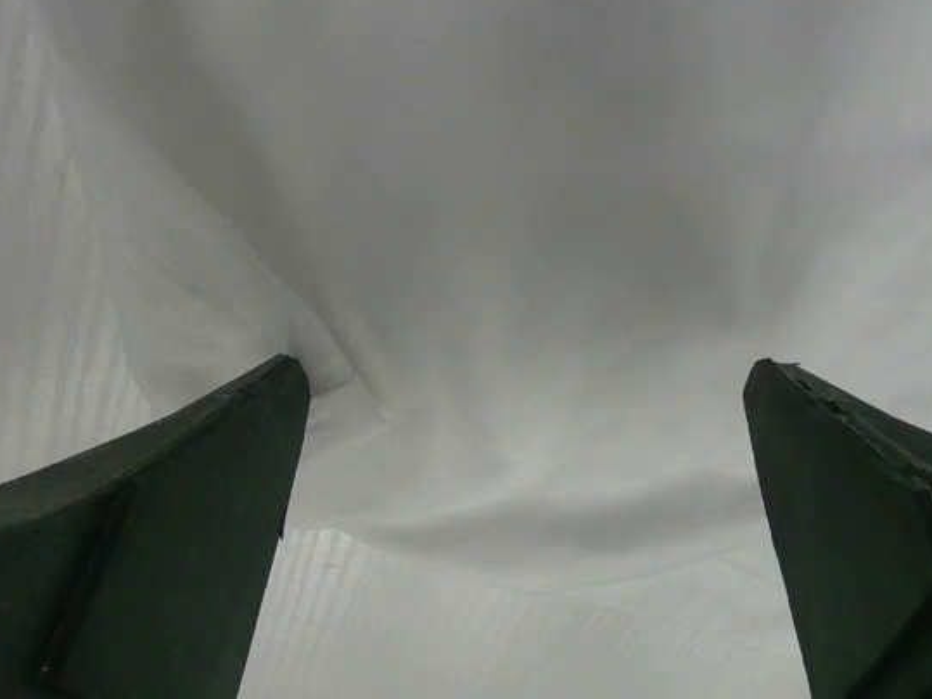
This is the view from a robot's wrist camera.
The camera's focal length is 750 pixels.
Question: tcp to the white cloth near (533,141) along the approach axis, how far
a. 5 cm
b. 8 cm
c. 3 cm
d. 4 cm
Answer: c. 3 cm

Question: Is the white cloth near (533,141) within 2 cm of the gripper's line of approach?
a. Yes
b. No
Answer: b. No

